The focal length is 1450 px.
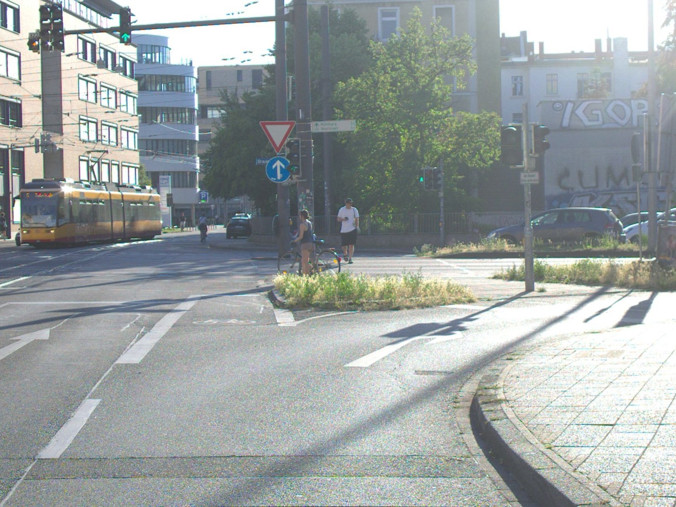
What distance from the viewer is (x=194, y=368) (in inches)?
574

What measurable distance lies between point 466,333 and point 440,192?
133 ft

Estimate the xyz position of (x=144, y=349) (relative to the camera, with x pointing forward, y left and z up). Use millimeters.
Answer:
(16650, 2231, -1094)

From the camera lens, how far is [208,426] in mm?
10596

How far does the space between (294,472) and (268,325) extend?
11510 millimetres

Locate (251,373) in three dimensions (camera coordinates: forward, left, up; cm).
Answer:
(1411, 84, -116)

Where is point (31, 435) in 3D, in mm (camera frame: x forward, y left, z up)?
(10123, 2142, -1267)

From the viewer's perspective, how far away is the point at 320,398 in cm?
1234

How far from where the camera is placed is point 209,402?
11969 mm

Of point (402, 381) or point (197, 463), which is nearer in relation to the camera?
point (197, 463)

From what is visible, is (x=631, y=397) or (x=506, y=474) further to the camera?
(x=631, y=397)

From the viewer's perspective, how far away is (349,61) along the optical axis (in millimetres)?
67322

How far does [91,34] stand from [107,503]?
2750cm

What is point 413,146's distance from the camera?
61069 millimetres

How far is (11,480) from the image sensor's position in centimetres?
850

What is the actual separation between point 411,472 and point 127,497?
1.79 m

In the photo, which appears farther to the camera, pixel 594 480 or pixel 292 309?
pixel 292 309

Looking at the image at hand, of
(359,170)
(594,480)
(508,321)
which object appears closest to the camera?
(594,480)

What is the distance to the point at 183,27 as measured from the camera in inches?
1332

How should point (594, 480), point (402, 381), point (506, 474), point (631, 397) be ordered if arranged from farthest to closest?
point (402, 381) → point (631, 397) → point (506, 474) → point (594, 480)

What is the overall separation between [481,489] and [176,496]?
1.78 metres

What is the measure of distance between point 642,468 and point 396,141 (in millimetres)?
53456

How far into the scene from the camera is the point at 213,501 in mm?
7908
